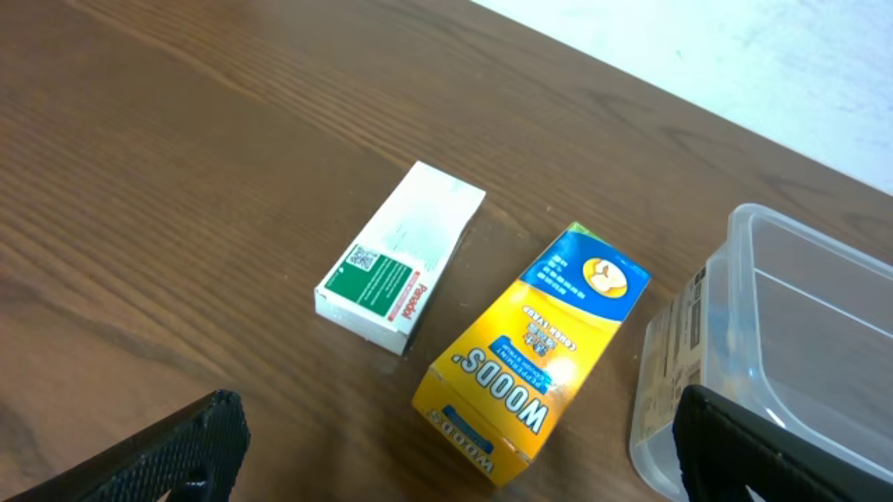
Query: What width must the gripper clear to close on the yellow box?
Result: About 5.4 cm
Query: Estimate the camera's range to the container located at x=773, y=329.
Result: About 24.0 cm
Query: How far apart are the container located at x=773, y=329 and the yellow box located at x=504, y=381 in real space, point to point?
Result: About 15.6 cm
